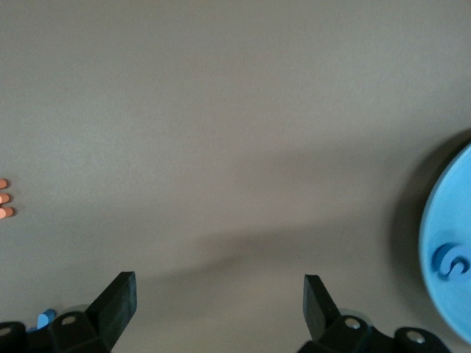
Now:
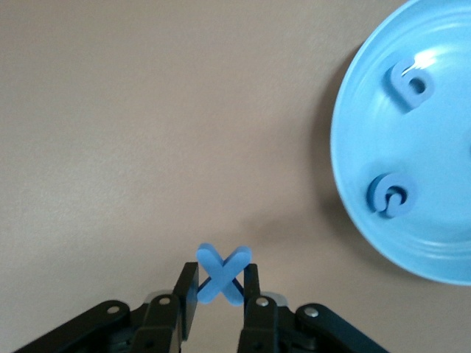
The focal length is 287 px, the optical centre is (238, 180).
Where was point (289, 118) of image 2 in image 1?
[390, 171]
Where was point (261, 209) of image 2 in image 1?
[340, 240]
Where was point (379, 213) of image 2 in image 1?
[439, 274]
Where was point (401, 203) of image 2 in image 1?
[462, 272]
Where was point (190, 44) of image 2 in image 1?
[330, 81]
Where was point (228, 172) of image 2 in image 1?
[324, 201]
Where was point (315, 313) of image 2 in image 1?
on the gripper
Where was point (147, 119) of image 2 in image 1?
[272, 132]
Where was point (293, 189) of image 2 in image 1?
[373, 231]
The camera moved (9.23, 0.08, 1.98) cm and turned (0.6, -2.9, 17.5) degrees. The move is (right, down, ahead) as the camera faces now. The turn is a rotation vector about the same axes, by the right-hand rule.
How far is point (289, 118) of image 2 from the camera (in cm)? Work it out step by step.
Same point in image 1: (390, 171)
Lens distortion: small
Corrected for the turn = (390, 171) rotated by (-0.6, 2.9, -17.5) degrees = (399, 125)
Shift in x = 399 - 289 = 110 px
Pixels from centre = 399 - 238 = 161 px
Depth = (focal length * move right - pixels from centre * move ahead) / shift = (287 * 9.23 - 161 * 1.98) / 110 = (2649.01 - 318.78) / 110 = 2330.23 / 110 = 21.2 cm
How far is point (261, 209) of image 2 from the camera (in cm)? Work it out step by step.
Same point in image 1: (340, 240)
Lens distortion: small
Corrected for the turn = (340, 240) rotated by (-0.6, 2.9, -17.5) degrees = (371, 208)
Shift in x = 371 - 261 = 110 px
Pixels from centre = 371 - 238 = 133 px
Depth = (focal length * move right - pixels from centre * move ahead) / shift = (287 * 9.23 - 133 * 1.98) / 110 = (2649.01 - 263.34) / 110 = 2385.67 / 110 = 21.7 cm
